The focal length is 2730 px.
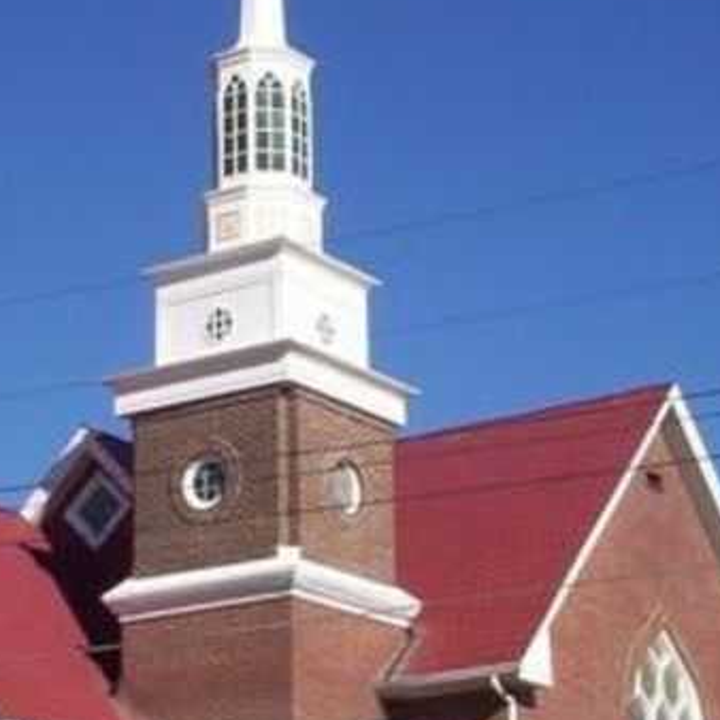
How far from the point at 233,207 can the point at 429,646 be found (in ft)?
22.7

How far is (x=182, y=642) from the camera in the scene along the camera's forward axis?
3770 cm

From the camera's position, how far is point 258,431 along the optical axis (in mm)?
37943

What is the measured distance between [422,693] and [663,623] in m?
5.56

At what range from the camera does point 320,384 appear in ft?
126

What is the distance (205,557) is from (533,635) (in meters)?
4.68

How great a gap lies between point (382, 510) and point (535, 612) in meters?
3.14

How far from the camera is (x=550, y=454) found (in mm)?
41895

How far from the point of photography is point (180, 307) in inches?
1546

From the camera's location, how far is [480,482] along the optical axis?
4189cm

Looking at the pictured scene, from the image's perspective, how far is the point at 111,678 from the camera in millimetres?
38759

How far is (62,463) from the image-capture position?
140 feet

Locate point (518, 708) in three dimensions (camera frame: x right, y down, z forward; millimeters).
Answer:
(2145, 4714, 36913)

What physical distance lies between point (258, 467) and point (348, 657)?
114 inches

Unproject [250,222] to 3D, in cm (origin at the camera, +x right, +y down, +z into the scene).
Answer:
(-157, -196, 3928)

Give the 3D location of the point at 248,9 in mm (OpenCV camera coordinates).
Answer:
(-1639, -5149, 40369)

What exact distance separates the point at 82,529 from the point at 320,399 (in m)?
5.75

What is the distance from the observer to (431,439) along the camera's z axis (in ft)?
144
